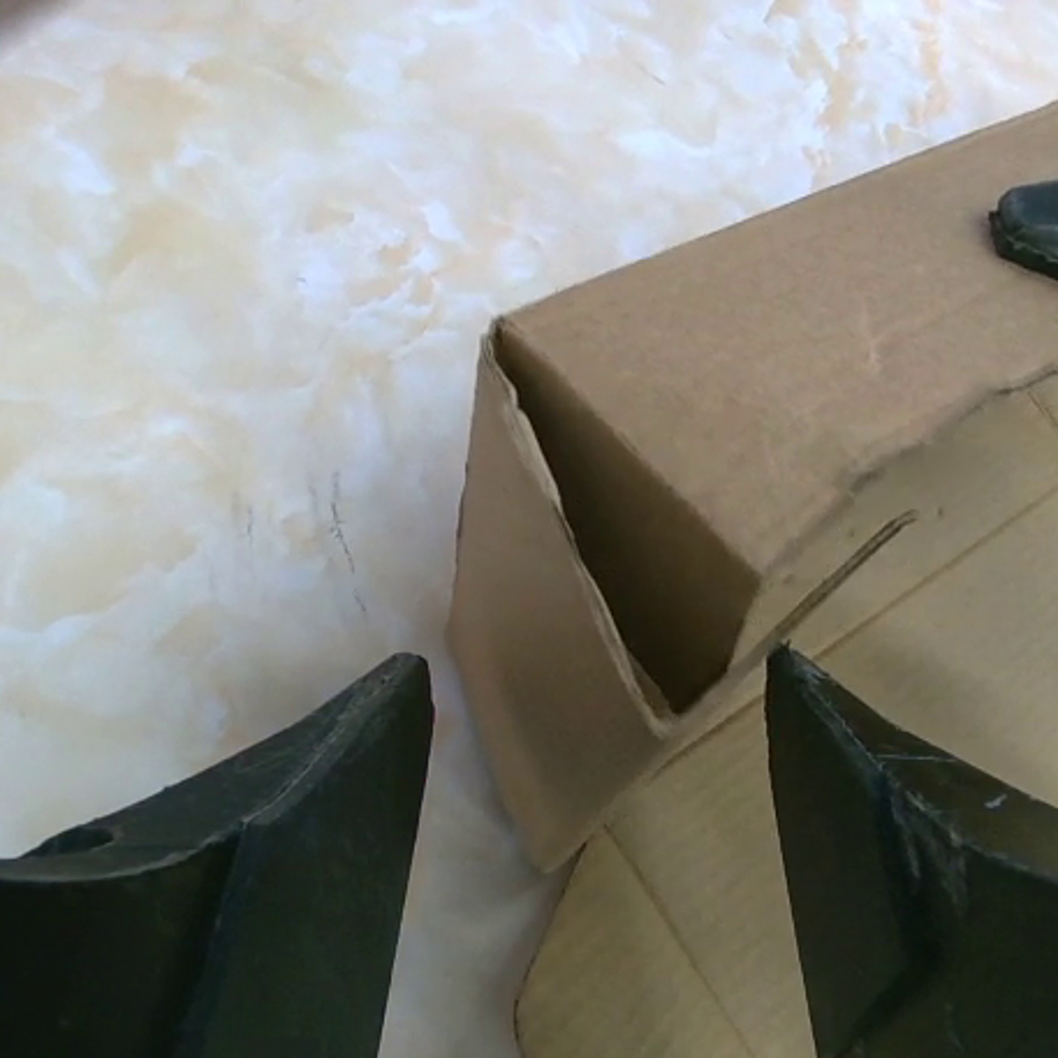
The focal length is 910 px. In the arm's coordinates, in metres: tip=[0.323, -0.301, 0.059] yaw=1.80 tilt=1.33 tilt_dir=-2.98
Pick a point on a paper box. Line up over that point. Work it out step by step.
Paper box: pixel (809, 369)
Where the gripper would land: (594, 673)
Gap right in the image ≈ 0.013 m
Gap up in the image ≈ 0.020 m
Image right, in the arm's axes = (cos(yaw), sin(yaw)) = (cos(1.80), sin(1.80)) = (-0.227, 0.974)
Image up, in the arm's axes = (-sin(yaw), cos(yaw)) = (-0.974, -0.227)
Move = gap right × image right + gap up × image up = 0.013 × (-0.227, 0.974) + 0.020 × (-0.974, -0.227) = (-0.022, 0.008) m
Goal = tip + move = (0.323, -0.301) + (-0.022, 0.008) = (0.301, -0.293) m
Distance to move = √((-0.022)² + 0.008²) = 0.023 m
Already lined up (within 0.02 m)? 0.023 ≥ 0.02, so no
